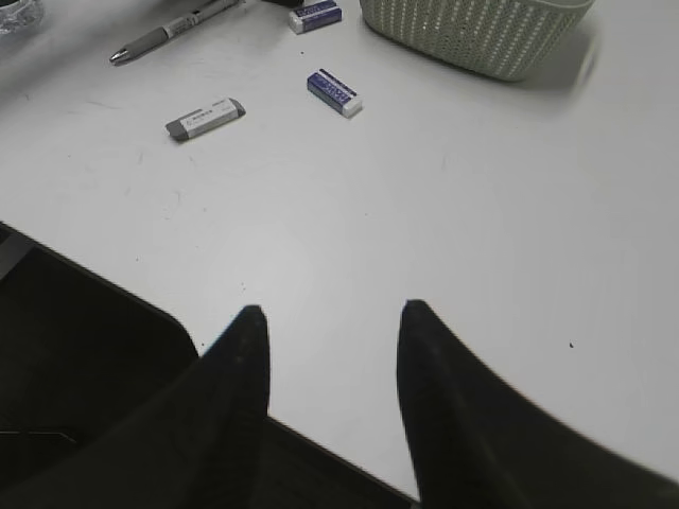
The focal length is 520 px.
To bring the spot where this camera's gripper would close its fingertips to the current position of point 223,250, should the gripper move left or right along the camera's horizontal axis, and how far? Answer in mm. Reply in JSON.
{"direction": "left", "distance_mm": 82}

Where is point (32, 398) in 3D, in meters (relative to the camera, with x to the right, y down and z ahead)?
(-0.619, 0.327, 1.051)

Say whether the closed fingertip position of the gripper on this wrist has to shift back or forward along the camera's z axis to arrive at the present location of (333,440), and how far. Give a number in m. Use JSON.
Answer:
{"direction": "forward", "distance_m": 0.187}

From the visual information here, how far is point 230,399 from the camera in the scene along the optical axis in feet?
0.261

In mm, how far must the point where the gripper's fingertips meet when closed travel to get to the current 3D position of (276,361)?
219

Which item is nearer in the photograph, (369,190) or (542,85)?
(369,190)

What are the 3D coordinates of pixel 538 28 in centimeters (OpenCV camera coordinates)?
(15.5, -16.2, 41.1)

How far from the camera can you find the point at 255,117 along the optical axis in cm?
43.1

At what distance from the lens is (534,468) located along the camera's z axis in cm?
6.2

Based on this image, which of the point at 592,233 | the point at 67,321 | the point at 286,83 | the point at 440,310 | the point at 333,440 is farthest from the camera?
the point at 67,321

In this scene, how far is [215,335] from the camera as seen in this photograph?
335 millimetres

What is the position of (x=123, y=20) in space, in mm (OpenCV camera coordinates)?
(-198, -195, 478)

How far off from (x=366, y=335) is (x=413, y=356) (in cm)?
24.1

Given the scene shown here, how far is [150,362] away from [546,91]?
3.111 feet

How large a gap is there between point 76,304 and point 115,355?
0.509ft

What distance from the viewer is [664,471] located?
0.313 meters

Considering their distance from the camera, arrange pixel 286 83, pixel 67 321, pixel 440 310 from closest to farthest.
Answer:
pixel 440 310
pixel 286 83
pixel 67 321

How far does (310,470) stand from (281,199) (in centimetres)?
78.3

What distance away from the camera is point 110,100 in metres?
0.429

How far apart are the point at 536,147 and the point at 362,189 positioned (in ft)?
0.510

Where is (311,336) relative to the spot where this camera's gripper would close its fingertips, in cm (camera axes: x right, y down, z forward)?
(-1.8, 4.1, 21.8)

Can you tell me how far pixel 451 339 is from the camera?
10.0cm

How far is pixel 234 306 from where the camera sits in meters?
0.346

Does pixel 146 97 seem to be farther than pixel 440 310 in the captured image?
Yes

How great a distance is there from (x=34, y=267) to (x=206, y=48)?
95.9 centimetres

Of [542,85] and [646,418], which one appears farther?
[542,85]

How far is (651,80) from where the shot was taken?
492 mm
